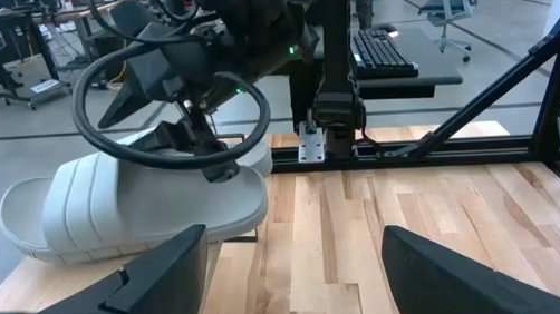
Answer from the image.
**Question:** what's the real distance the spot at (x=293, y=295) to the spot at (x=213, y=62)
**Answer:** Somewhere around 12.8 inches.

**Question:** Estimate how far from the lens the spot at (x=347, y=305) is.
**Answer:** I'd estimate 17.6 inches.

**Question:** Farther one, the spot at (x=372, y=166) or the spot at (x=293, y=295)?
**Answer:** Probably the spot at (x=372, y=166).

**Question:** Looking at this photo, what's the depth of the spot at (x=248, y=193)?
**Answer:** Roughly 13.6 inches from the viewpoint.

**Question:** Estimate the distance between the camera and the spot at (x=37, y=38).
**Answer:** I'd estimate 152.1 inches.

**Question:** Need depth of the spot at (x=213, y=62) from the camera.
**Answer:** The camera is 11.2 inches from the spot at (x=213, y=62).

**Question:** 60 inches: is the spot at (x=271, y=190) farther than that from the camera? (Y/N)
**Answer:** N.

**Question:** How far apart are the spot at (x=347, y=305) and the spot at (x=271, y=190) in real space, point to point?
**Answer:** 11.5 inches

